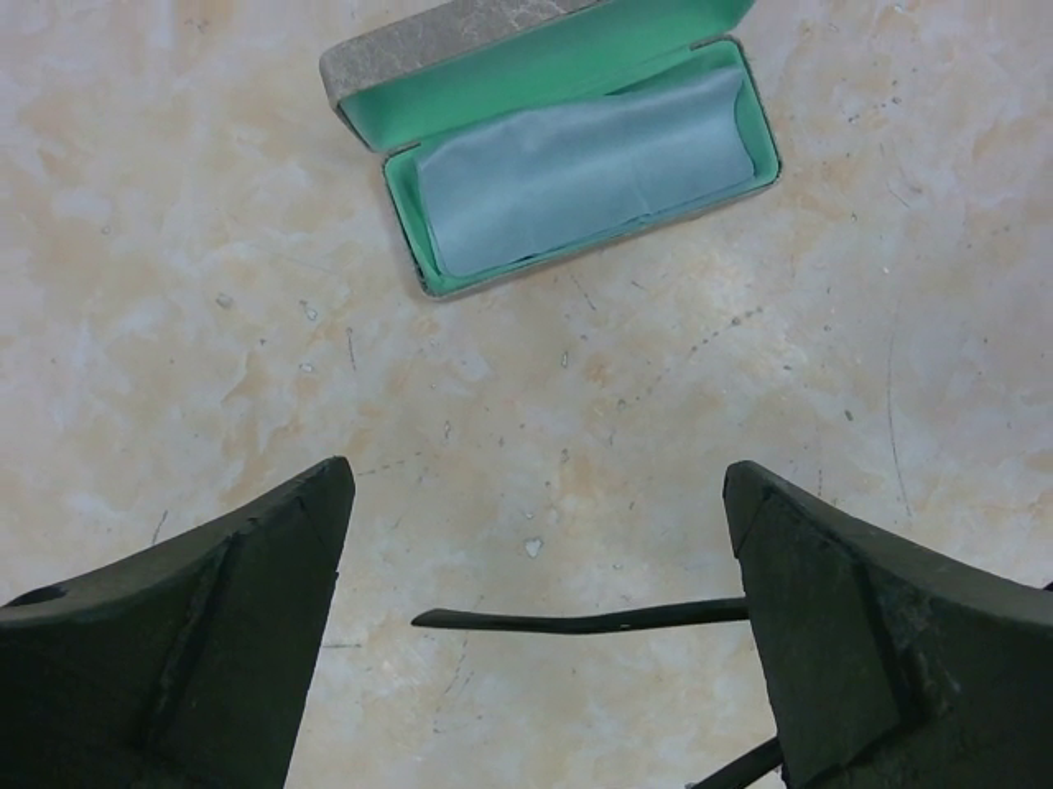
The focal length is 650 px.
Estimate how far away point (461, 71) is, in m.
0.217
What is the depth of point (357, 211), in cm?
28.4
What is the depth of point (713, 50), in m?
0.266
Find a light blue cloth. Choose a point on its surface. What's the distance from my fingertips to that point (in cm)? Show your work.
Where the fingertips would meet: pixel (539, 478), depth ≈ 14.9 cm
Light blue cloth: pixel (550, 179), depth ≈ 27.5 cm
Ahead = object depth − fingertip depth = 27.5 − 14.9 = 12.6 cm
Right of the fingertips ≈ 0.6 cm
Down from the fingertips ≈ -11.2 cm
Total distance = √(ahead² + right² + down²) = √(12.6² + 0.6² + (-11.2)²) = 16.9 cm
